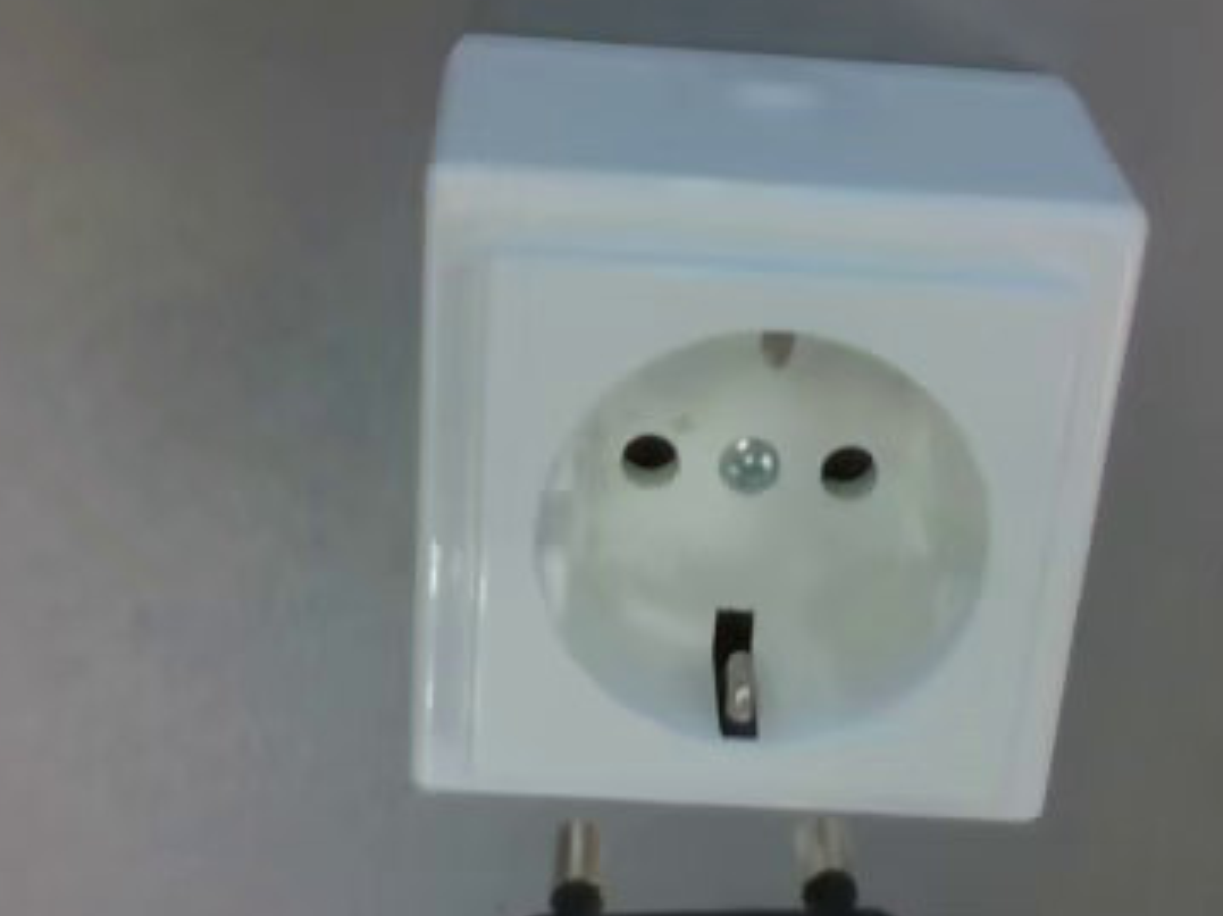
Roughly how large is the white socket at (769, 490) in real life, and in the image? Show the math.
True size ≈ 7.2 cm
Edge pixels: (751, 802), (795, 61)
Size in pixels = √((795 - 751)² + (802 - 61)²) = 742 px
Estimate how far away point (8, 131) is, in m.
0.214
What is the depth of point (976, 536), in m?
0.181
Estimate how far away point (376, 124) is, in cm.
21.4
